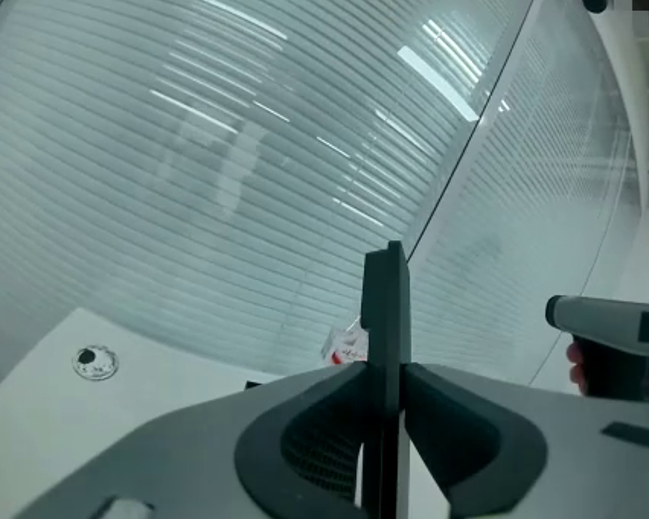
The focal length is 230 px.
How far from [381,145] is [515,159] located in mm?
368

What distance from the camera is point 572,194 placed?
47.8 cm

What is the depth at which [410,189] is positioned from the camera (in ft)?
1.294

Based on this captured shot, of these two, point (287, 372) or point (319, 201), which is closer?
point (319, 201)

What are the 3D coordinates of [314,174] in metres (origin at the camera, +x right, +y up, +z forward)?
(-0.019, 0.135, 0.356)

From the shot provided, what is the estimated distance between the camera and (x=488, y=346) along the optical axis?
22.37 inches

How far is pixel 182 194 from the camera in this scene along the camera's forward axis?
32.5 cm

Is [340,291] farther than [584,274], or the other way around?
[584,274]

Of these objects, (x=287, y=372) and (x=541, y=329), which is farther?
(x=541, y=329)

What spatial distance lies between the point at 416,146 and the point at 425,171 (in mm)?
50

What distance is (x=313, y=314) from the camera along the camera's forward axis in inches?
17.11

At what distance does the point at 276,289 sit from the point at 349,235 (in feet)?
0.523

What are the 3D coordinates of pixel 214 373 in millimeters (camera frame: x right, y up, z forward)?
(-204, -202, 389)

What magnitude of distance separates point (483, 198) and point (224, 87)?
53.4 centimetres

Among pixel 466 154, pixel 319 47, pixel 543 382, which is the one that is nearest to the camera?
pixel 319 47

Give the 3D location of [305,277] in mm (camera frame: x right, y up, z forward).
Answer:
(-34, -32, 410)

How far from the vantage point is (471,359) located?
568 millimetres

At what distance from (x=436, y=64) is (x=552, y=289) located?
2.755 feet

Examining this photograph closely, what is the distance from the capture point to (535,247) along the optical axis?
0.501 m

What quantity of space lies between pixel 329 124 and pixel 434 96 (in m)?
0.217

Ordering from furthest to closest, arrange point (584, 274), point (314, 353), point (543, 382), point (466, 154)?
point (543, 382) > point (584, 274) > point (314, 353) > point (466, 154)

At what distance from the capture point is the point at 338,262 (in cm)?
41.3

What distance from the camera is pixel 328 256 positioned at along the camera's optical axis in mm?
406
